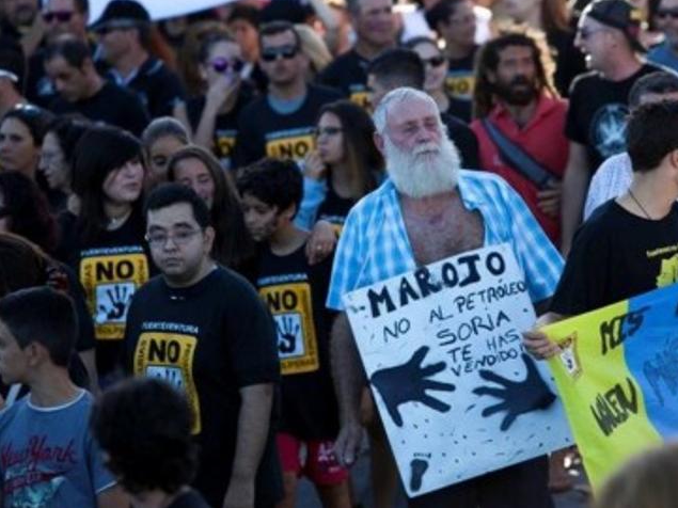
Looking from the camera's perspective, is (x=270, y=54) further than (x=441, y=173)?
Yes

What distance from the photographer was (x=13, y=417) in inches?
302

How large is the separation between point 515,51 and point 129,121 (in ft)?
7.62

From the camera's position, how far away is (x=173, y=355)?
828 centimetres

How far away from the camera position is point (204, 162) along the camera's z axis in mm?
10012

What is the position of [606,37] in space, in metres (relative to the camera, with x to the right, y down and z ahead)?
(1.28, -1.03, 11.70)

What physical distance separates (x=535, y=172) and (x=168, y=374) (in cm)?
399

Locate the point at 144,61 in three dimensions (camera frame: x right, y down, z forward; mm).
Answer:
(-1187, -1177, 15009)

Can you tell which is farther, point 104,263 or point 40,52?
point 40,52

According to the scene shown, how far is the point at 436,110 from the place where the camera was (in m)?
8.78

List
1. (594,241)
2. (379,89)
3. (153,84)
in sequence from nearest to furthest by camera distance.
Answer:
(594,241), (379,89), (153,84)

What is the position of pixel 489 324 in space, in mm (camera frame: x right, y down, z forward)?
(516, 244, 8406)

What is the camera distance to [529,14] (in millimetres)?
15288

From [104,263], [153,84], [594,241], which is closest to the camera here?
[594,241]

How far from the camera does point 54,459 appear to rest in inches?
295

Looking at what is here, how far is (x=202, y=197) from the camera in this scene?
9.10 meters

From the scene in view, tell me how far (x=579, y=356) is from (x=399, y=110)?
1.27 m

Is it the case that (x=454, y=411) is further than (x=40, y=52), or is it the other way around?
(x=40, y=52)

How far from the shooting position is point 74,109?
13.4 metres

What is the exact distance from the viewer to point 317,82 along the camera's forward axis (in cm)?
1449

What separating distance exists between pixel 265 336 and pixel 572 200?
12.1 feet

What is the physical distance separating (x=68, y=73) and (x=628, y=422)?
620 cm

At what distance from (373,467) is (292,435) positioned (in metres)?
0.75
